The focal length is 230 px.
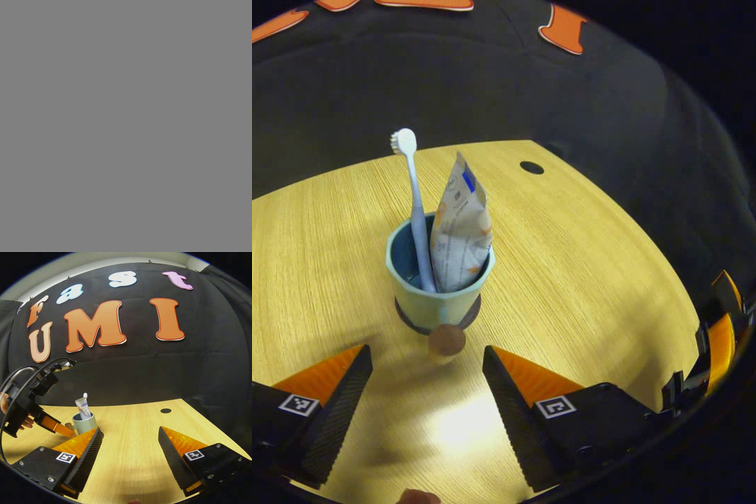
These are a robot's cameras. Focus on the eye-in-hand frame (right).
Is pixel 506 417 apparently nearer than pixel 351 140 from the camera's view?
Yes

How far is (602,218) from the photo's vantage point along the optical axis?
43.4cm

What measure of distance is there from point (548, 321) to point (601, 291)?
0.108 metres

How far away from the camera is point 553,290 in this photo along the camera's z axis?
28.7 cm

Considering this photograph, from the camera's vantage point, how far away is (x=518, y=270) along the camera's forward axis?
29.1 cm

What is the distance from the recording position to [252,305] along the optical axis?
5.33 inches

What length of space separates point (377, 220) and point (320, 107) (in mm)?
259

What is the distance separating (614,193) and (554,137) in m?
0.271

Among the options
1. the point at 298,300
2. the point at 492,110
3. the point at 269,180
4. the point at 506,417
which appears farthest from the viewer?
the point at 492,110

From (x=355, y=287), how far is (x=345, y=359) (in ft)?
0.471

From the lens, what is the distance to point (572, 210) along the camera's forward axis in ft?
1.374

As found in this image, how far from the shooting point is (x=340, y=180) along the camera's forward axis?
1.028 ft

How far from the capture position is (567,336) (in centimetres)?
25.0

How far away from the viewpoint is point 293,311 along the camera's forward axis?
0.528 ft

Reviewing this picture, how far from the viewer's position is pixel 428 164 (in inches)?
15.45

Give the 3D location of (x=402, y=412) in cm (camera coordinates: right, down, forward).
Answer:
(-7.8, 17.4, 14.5)

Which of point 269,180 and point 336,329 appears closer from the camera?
point 336,329

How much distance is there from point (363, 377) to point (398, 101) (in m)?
0.459

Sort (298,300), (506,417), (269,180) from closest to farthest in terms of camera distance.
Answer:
(506,417), (298,300), (269,180)

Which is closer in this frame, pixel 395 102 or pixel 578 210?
pixel 395 102

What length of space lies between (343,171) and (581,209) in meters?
0.479

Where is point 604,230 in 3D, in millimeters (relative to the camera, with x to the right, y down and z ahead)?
(201, -48, 409)

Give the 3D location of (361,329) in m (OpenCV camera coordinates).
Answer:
(-0.141, 0.093, 0.184)
